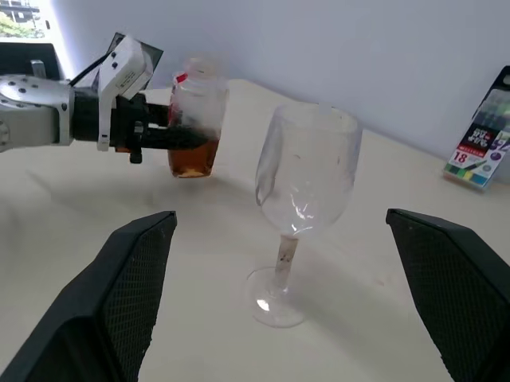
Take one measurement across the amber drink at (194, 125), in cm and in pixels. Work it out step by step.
True span ≈ 14.8 cm
Edges: (187, 177), (205, 57)
Apparent span = √((205 − 187)² + (177 − 57)²) = 121 px
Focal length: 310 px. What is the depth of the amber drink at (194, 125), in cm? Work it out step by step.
Distance from the camera = focal length × true span ÷ apparent span = 310 × 14.8 ÷ 121 = 37.9 cm
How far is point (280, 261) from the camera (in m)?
0.245
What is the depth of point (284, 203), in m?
0.201
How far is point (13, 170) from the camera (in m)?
0.403
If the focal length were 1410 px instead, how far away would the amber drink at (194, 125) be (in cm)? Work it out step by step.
Distance from the camera = focal length × true span ÷ apparent span = 1410 × 14.8 ÷ 121 = 172.5 cm
